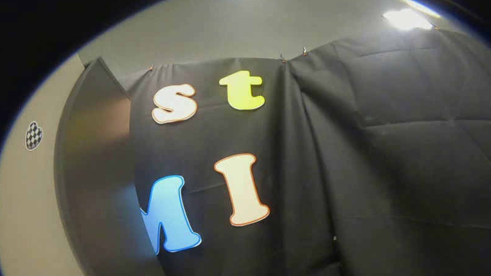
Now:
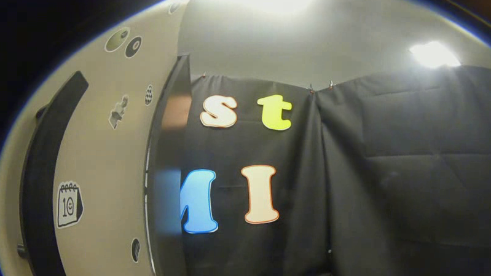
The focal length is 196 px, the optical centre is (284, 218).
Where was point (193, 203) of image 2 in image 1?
[165, 218]
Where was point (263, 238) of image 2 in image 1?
[257, 239]
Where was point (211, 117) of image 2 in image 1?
[165, 112]
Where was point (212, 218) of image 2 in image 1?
[192, 230]
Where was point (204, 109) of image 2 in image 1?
[155, 105]
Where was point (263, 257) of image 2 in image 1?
[260, 260]
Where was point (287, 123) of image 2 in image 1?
[260, 99]
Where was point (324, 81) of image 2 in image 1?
[296, 49]
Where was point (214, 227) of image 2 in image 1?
[197, 240]
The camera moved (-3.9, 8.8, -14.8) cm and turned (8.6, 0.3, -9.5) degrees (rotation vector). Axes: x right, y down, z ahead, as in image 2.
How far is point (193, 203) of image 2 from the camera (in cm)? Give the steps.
In image 1: (165, 218)
Lens distortion: too large to triangulate
Estimated depth ≈ 76.3 cm
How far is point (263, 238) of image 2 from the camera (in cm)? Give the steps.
In image 1: (257, 239)
Lens distortion: small
With the camera's turn undone = (257, 239) rotated by (-8.6, -0.3, 9.5) degrees = (250, 264)
Shift in y = 264 - 238 = 26 px
Pixels from centre = 264 - 218 = 46 px
Depth = (focal length × move down - pixels from centre × move ahead) / shift = (196 × 8.8 - 46 × (-14.8)) / 26 = (1724.8 - (-680.8)) / 26 = 2405.6 / 26 = 92.5 cm
